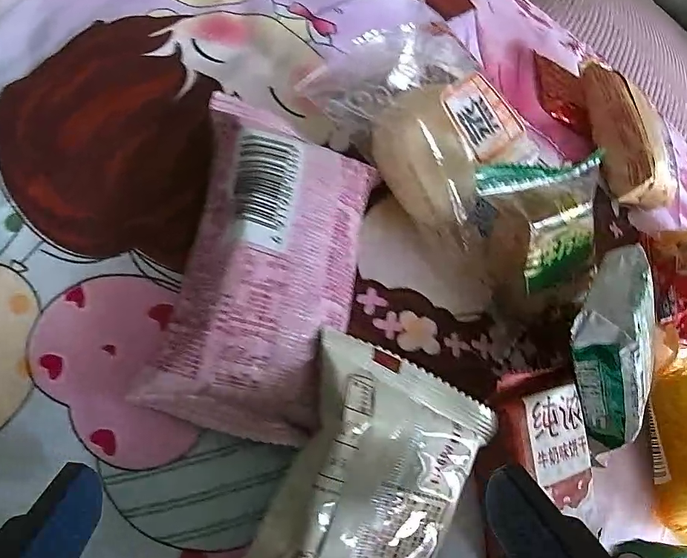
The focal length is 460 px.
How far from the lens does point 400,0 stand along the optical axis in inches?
9.39

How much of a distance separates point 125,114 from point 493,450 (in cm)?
18.0

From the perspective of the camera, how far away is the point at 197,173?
157 millimetres

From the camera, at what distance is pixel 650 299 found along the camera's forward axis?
0.485 ft

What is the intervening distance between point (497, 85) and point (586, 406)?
0.18m

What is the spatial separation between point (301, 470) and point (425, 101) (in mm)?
124

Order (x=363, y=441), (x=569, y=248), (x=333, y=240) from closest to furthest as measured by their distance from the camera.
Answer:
(x=363, y=441), (x=333, y=240), (x=569, y=248)

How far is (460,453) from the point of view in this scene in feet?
0.40

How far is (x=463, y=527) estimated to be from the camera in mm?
138

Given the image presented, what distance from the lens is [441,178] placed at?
0.15 metres

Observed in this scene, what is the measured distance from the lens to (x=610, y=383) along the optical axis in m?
0.14

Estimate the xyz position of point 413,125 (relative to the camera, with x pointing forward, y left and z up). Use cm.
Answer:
(15.1, -2.5, 5.3)

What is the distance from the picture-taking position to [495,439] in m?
0.14

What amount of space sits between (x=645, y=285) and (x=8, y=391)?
21.9 cm

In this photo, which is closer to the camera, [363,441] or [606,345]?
[363,441]

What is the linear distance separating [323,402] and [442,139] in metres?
0.10

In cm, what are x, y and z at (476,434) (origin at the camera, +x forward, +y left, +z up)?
(12.8, -4.1, -4.6)

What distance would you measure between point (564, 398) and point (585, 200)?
7.2 cm

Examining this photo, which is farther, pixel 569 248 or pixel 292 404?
pixel 569 248

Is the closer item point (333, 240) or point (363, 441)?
point (363, 441)

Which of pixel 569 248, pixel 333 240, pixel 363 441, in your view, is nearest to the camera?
pixel 363 441

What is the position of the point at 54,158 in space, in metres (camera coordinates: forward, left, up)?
(0.137, 0.102, 0.047)

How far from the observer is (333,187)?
0.451 ft
